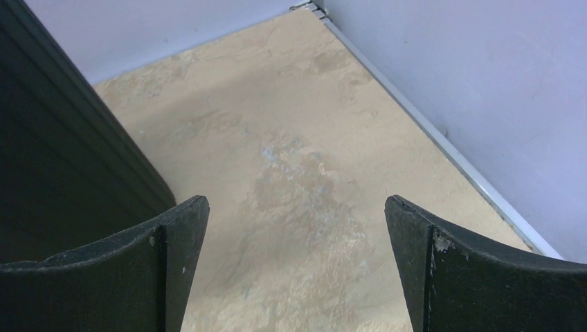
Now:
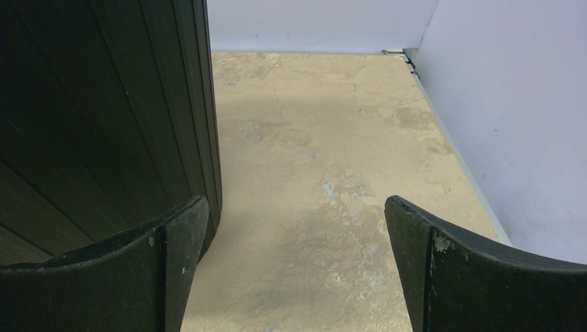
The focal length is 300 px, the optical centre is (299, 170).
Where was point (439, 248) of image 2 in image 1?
on the gripper
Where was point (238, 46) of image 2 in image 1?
[153, 57]
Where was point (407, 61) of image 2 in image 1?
[315, 9]
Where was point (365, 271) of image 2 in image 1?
[317, 212]
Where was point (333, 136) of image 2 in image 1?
[260, 106]
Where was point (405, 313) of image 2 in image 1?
[360, 233]
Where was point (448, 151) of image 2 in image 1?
[369, 79]
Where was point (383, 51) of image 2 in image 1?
[291, 8]
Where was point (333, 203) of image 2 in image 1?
[274, 165]
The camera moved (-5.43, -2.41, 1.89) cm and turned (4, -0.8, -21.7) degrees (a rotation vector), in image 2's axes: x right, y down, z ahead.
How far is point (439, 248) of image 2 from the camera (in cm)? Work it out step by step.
Same point in image 1: it moves with the camera, so can't triangulate
Depth ≈ 9.3 cm
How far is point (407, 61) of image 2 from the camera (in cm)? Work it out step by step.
Same point in image 1: (315, 9)
Lens distortion: small
With the camera's turn undone = (315, 9) rotated by (-4, 0.8, 21.7) degrees = (371, 52)
Disparity in x = 371 − 407 = -36 px
Pixels from centre = 371 − 299 = 72 px
Depth = (focal length × move right − pixels from centre × move ahead) / disparity = (300 × (-5.43) − 72 × 1.89) / (-36) = (-1629 − 136.08) / (-36) = -1765.08 / (-36) = 49.0 cm
